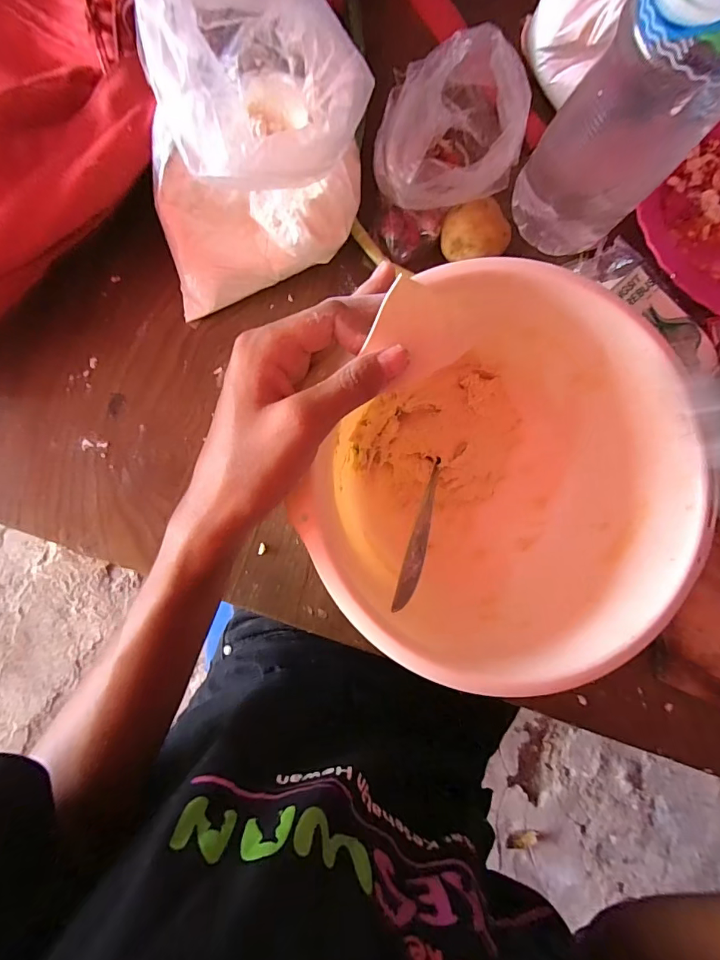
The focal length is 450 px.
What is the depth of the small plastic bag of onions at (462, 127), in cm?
31.8
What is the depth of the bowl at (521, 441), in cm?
30.5
